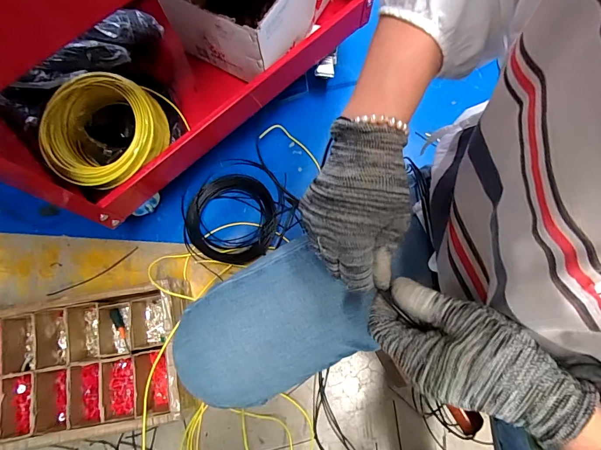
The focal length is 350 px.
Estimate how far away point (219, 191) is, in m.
0.781
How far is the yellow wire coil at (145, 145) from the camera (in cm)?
63.0
